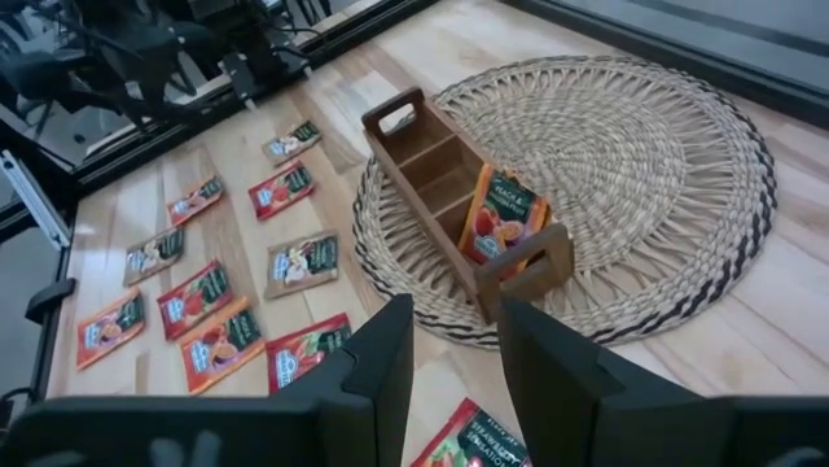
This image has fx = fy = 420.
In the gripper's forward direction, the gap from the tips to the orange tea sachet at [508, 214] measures 201 millimetres.
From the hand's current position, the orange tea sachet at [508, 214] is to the right.
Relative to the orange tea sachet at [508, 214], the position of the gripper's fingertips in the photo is lower.
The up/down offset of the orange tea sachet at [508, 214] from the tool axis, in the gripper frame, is 39 millimetres down.
